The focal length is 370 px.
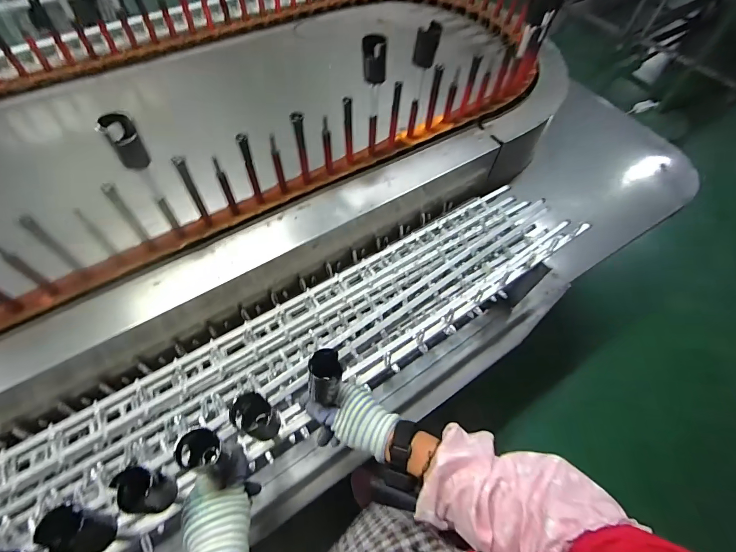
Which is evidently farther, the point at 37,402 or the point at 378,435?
the point at 37,402

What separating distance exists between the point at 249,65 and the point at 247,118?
15.4cm

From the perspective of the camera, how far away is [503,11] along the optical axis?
1.126 meters

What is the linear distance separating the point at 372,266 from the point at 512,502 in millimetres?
517

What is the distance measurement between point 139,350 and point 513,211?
84.5 cm

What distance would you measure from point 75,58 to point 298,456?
1060mm

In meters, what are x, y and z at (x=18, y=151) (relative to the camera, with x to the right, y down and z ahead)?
(-0.823, -0.294, 0.871)

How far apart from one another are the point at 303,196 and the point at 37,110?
744 mm

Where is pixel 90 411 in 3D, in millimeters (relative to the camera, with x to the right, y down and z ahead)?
(-473, 231, 630)

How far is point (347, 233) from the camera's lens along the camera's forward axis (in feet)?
2.753

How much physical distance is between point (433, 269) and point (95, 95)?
94.9 cm

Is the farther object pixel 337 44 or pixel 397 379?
pixel 337 44

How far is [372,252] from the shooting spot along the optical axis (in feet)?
2.736

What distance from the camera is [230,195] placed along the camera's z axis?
0.661m

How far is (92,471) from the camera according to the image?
57.9 centimetres

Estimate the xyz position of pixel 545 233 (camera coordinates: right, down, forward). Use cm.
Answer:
(42.0, -10.1, 87.5)

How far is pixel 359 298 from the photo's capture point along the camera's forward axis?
2.477ft

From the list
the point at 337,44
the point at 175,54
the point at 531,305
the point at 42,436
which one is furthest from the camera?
the point at 337,44

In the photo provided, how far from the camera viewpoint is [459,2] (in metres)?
1.195

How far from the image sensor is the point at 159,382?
2.204 feet

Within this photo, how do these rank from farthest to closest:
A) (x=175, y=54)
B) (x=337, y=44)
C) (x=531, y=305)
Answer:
(x=337, y=44), (x=175, y=54), (x=531, y=305)

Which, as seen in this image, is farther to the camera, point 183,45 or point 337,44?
point 337,44

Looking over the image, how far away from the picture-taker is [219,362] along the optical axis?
67.1 cm
